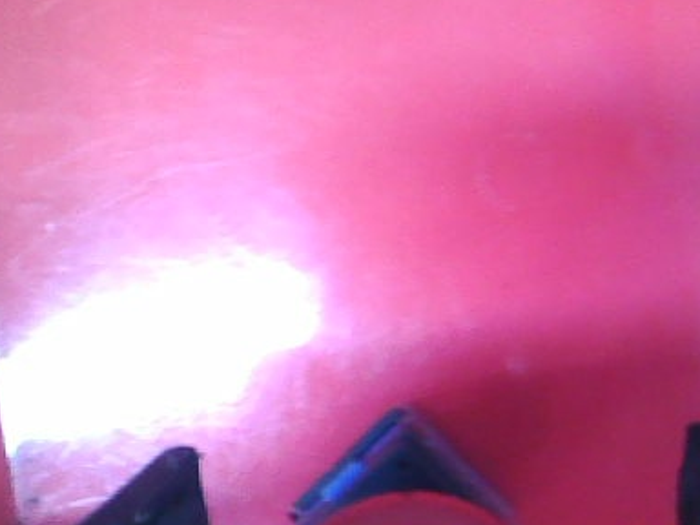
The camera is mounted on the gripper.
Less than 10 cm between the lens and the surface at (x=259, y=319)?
no
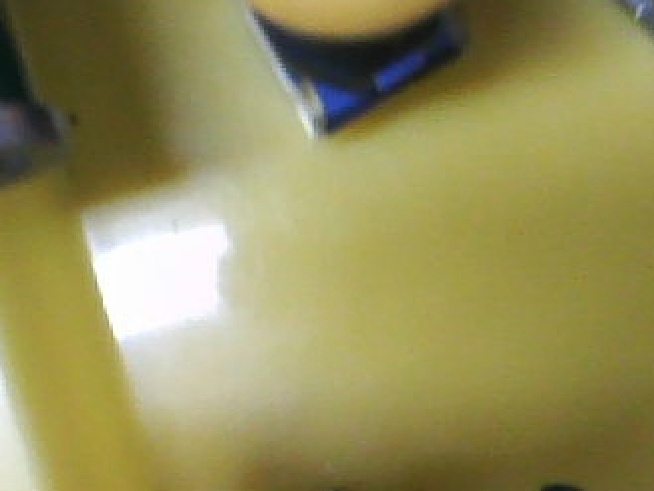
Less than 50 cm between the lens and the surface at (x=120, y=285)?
yes
